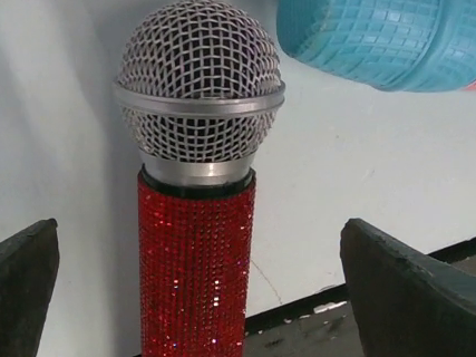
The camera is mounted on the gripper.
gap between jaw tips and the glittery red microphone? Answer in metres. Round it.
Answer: Measured from the fingertips, the glittery red microphone is 0.05 m away.
